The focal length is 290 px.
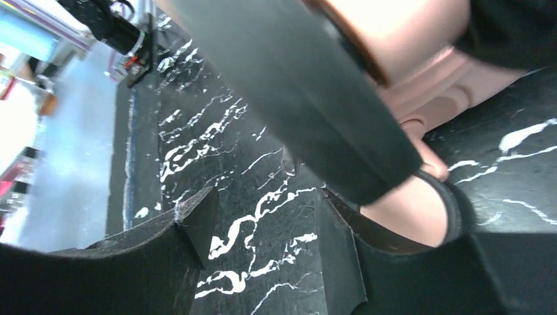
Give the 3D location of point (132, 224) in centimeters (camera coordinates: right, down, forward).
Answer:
(-19.9, 8.7, 38.4)

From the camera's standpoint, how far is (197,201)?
0.383 ft

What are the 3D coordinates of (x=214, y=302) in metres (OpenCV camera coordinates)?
(-0.060, 0.132, 0.263)

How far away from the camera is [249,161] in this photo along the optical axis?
29.9 centimetres

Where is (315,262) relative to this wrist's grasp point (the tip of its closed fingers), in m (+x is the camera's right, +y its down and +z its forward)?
(0.036, 0.062, 0.072)

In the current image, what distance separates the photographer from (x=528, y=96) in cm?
18.0

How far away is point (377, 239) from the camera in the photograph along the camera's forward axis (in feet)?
0.26

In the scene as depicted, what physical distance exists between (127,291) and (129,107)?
1.740 feet

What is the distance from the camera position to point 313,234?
231 millimetres

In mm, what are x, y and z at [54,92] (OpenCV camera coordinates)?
(-701, -213, 877)

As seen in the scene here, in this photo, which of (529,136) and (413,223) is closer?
(413,223)

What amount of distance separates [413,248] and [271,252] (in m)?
0.19

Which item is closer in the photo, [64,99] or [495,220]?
[495,220]

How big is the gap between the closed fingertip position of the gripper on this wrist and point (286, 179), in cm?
11.6

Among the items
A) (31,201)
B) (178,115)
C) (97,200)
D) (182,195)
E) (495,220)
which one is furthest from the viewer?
(31,201)

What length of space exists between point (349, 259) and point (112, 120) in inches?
22.83

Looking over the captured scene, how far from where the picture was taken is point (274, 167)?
277 mm

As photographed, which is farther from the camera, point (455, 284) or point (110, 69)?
point (110, 69)

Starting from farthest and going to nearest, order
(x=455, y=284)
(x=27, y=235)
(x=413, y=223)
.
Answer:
(x=27, y=235) > (x=413, y=223) > (x=455, y=284)

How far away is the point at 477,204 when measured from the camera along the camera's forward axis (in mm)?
176

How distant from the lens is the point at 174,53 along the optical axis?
1.602 ft

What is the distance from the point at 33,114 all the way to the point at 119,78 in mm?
439

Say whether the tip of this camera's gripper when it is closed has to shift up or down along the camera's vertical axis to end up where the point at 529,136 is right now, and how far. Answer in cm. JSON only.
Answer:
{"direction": "up", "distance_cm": 3.3}

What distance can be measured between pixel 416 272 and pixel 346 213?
0.06 meters

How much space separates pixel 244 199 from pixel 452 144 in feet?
0.61

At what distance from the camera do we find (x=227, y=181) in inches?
12.08

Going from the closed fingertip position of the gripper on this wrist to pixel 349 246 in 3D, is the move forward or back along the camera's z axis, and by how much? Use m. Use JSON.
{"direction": "back", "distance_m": 0.068}
